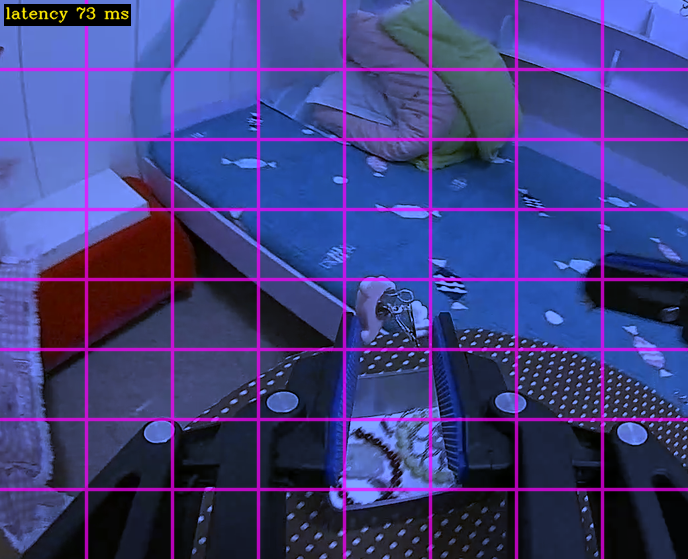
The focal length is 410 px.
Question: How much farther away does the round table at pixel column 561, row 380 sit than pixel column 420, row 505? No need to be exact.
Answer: 5 inches

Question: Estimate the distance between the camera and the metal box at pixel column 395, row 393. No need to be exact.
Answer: 12 inches

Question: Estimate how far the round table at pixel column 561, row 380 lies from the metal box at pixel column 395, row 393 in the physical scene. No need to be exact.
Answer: 7 inches

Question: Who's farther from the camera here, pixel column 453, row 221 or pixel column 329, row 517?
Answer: pixel column 453, row 221

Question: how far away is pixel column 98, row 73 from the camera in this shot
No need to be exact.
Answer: 38 inches

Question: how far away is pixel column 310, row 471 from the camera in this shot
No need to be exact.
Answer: 3 inches

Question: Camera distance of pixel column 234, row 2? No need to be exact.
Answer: 46 inches

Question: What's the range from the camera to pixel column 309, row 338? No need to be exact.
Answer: 50 inches

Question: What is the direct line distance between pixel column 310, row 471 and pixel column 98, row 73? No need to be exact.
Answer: 53 inches

